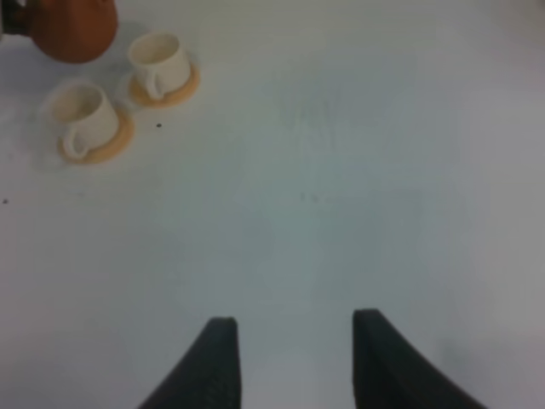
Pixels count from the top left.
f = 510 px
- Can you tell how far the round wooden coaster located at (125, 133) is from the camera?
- 0.534 metres
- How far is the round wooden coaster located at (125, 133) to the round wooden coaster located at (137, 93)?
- 0.066 metres
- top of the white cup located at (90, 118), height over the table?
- 0.047 metres
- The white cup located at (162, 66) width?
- 0.055 metres
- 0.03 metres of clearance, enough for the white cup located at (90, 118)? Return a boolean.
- false
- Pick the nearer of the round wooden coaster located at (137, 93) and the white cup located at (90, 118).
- the white cup
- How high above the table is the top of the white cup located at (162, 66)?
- 0.052 metres
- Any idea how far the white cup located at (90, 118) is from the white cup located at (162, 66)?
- 0.093 metres
